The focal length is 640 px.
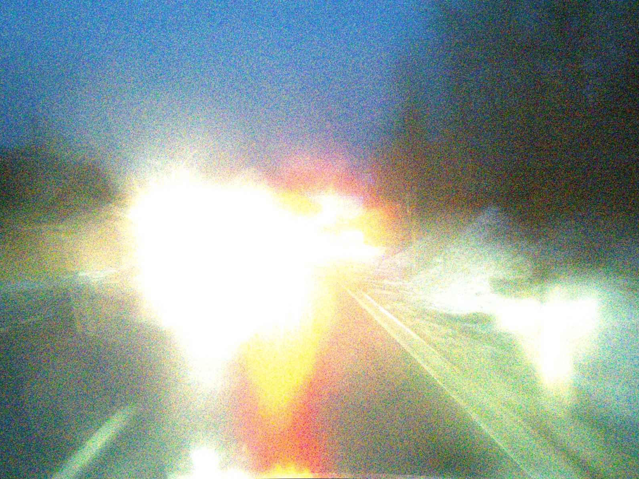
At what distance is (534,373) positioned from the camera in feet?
22.2

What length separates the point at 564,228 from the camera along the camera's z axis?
15.4m

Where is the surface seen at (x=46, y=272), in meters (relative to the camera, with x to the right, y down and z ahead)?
(-8.86, 1.04, 20.84)

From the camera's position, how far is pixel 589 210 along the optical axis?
15.1 meters

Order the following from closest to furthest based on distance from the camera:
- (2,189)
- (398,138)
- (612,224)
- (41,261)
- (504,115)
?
(612,224)
(504,115)
(41,261)
(2,189)
(398,138)

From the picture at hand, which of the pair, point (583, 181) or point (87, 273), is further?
point (87, 273)

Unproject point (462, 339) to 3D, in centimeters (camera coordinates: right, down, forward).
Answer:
(199, 133, 903)

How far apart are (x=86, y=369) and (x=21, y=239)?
1430 centimetres

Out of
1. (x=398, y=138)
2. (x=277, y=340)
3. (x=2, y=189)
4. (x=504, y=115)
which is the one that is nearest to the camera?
(x=277, y=340)

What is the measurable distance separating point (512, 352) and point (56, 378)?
18.8 ft

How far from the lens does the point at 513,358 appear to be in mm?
8065

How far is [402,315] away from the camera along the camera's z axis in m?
11.7

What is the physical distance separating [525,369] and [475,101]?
1700cm

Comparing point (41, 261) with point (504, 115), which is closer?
point (504, 115)

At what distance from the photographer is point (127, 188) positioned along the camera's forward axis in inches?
1781

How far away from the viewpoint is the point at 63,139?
50.9m

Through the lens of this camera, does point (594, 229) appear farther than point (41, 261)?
No

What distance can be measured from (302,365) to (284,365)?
0.22 meters

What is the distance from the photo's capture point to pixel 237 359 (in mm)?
8074

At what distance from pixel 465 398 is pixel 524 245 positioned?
1130 cm

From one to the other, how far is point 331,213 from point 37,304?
25804mm

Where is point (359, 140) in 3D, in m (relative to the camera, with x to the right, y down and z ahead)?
(1.98, -4.63, 31.70)

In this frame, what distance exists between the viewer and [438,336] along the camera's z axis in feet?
30.2
